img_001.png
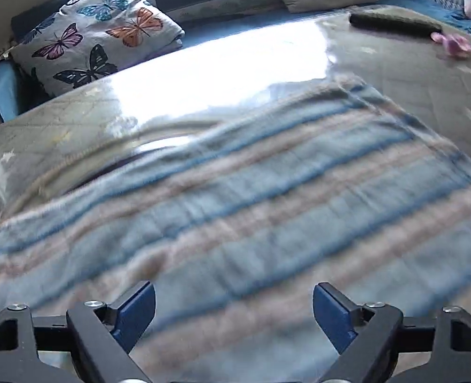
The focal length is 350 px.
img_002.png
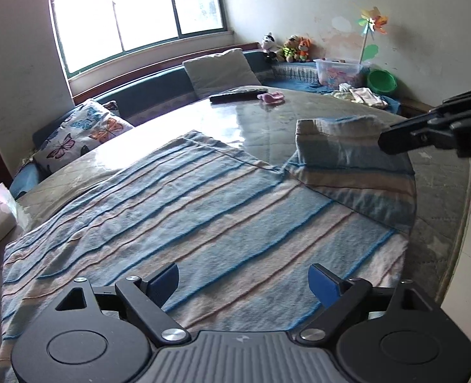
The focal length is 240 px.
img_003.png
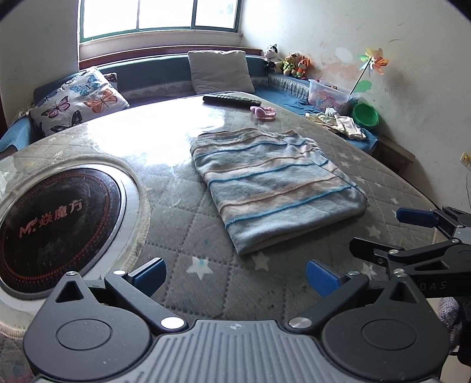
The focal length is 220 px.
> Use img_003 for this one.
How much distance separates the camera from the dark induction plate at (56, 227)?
The range from the camera to the dark induction plate at (56, 227) is 20.7 cm.
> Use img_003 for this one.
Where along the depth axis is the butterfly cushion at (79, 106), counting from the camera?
Along the camera's viewing axis, the butterfly cushion at (79, 106) is 102.9 cm out.
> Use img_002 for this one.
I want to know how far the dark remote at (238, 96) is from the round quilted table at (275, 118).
Going straight from the dark remote at (238, 96) to the round quilted table at (275, 118) covers 21.5 cm.
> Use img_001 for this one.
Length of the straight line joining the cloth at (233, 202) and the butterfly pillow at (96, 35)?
In the real scene, the cloth at (233, 202) and the butterfly pillow at (96, 35) are separated by 131.1 cm, point to point.
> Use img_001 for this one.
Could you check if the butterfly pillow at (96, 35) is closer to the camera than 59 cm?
No.
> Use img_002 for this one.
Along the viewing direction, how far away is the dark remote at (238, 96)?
Looking through the camera, the dark remote at (238, 96) is about 62.3 cm away.
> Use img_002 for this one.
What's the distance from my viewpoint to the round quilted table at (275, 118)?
By my estimate, the round quilted table at (275, 118) is 45.7 cm from the camera.
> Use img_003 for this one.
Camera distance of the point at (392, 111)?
The point at (392, 111) has a depth from the camera of 137.3 cm.
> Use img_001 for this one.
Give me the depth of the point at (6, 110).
By my estimate, the point at (6, 110) is 100.6 cm from the camera.
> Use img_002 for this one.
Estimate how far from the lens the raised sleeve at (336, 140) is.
From the lens, the raised sleeve at (336, 140) is about 21.1 cm away.
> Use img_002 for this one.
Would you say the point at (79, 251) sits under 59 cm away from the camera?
Yes.
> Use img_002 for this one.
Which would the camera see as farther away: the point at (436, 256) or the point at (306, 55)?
Looking at the point at (436, 256) and the point at (306, 55), the one further back is the point at (306, 55).
